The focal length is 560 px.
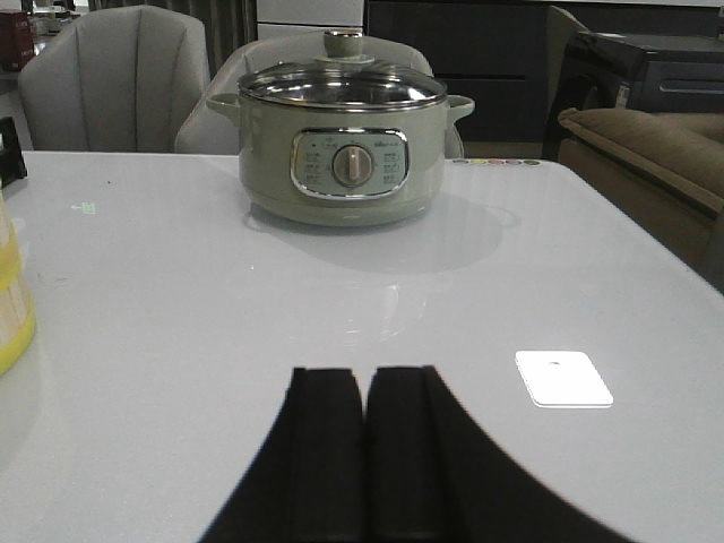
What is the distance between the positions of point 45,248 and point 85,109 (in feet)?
3.45

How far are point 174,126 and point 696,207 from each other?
1192 mm

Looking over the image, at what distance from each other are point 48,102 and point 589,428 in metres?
1.48

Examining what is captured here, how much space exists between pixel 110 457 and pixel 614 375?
13.61 inches

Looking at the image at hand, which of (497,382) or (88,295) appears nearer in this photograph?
(497,382)

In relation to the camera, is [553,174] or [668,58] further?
[668,58]

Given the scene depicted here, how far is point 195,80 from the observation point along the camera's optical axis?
1.35 meters

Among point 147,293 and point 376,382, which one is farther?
point 147,293

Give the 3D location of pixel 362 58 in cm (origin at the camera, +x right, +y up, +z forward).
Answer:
(0.5, 22.6, 63.1)

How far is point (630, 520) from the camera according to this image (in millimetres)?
302

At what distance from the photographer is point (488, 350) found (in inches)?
17.09

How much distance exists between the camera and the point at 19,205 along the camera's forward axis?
65.8cm

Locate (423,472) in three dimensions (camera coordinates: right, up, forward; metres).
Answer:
(0.010, -0.033, 0.087)

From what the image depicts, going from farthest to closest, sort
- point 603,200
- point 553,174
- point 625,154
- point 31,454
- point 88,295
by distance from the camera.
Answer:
point 625,154
point 553,174
point 603,200
point 88,295
point 31,454

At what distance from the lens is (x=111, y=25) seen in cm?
141.8

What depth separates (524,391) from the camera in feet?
1.28

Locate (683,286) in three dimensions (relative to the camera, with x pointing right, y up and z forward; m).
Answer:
(0.313, -0.027, 0.540)

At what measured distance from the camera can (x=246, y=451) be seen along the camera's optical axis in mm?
335

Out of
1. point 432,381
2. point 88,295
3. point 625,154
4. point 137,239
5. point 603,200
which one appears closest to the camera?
point 432,381

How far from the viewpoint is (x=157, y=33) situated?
1410 millimetres

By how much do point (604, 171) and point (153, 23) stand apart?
122.1cm

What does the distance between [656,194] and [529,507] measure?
1.36 meters

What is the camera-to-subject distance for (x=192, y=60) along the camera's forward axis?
4.468ft
